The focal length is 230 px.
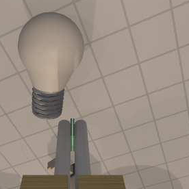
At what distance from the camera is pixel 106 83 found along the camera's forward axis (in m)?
0.138

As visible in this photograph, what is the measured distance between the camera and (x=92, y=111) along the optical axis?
0.482 ft

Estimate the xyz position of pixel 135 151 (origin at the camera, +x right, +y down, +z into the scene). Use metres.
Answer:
(0.029, 0.042, 0.168)

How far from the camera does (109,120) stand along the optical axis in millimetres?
152

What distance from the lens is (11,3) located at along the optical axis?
0.365ft

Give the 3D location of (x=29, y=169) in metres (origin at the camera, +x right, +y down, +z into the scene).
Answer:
(-0.049, 0.057, 0.167)

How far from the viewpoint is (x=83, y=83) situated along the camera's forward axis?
136mm

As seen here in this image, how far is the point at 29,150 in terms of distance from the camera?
0.158 meters

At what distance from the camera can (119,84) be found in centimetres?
13.9

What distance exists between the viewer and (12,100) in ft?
0.449

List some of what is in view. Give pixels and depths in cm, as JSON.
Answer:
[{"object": "bulb", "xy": [50, 59], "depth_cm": 9.5}]
